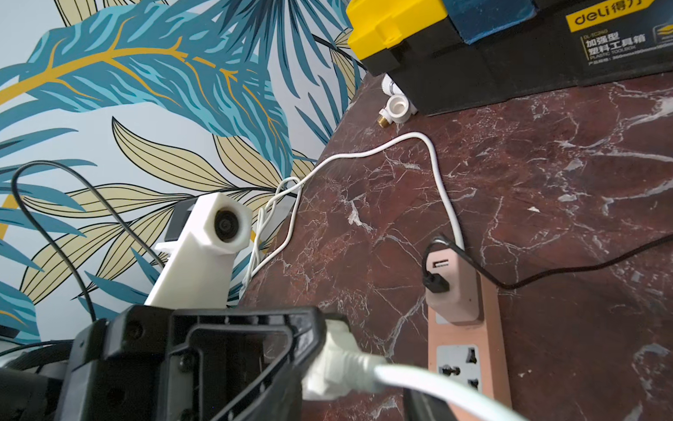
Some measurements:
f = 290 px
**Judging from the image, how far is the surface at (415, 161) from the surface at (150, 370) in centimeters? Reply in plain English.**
The actual distance between the surface at (415, 161) and the surface at (150, 370) is close to 36.6 centimeters.

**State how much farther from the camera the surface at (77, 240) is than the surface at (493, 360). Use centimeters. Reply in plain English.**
Behind the surface at (493, 360), at a greater camera distance, sits the surface at (77, 240), by 31.3 centimeters.

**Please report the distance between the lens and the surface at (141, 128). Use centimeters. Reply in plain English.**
In camera coordinates, the surface at (141, 128) has a depth of 54.0 centimeters.

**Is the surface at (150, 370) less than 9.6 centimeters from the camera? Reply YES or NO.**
NO

